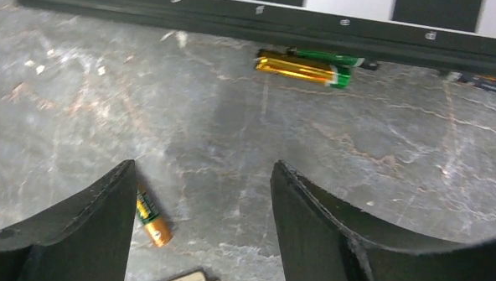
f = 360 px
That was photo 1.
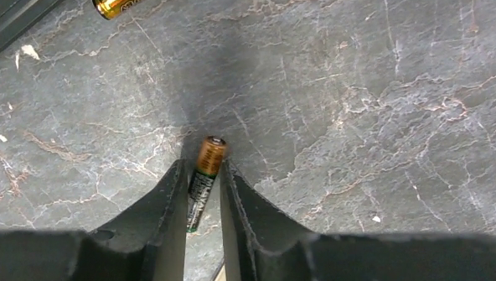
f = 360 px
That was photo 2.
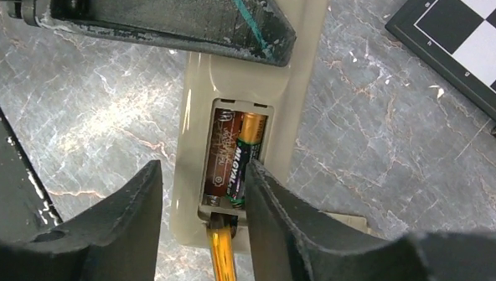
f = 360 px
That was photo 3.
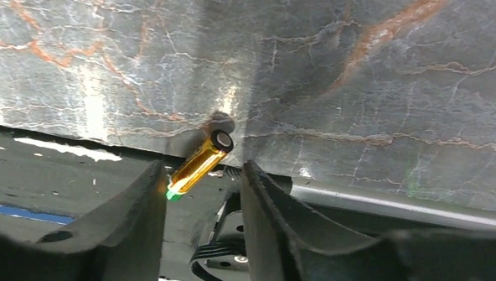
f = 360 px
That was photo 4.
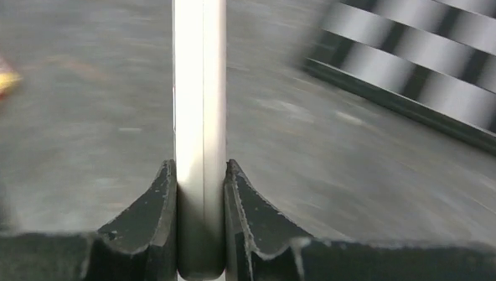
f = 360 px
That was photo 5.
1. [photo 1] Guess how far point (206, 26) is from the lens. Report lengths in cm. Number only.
15.0
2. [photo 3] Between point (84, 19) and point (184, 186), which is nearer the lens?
point (84, 19)
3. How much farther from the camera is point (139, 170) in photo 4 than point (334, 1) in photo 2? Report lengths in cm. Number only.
2.9
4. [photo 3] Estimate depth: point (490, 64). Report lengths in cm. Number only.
28.6
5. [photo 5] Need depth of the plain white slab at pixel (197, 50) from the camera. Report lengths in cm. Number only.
11.0
